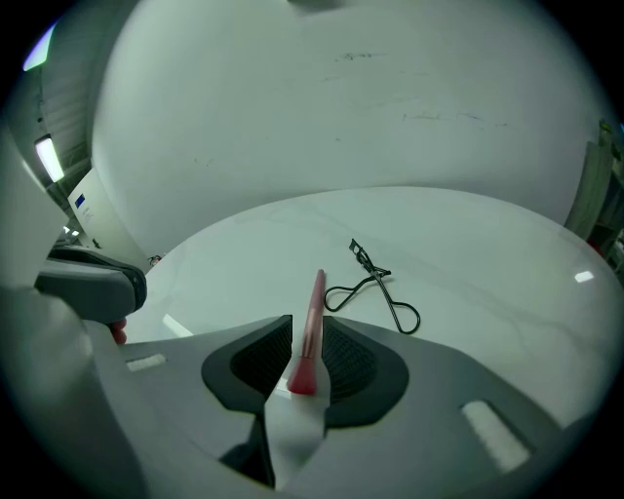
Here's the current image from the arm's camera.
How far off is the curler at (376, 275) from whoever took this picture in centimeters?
It's about 13.2 centimeters away.
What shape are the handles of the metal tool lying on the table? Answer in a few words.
Open loops, like scissor handles
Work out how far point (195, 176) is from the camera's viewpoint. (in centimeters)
45.0 centimeters.
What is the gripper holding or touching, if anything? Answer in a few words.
A pink makeup brush
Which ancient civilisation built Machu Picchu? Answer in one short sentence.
Machu Picchu was built by the Inca.
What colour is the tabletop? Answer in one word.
White
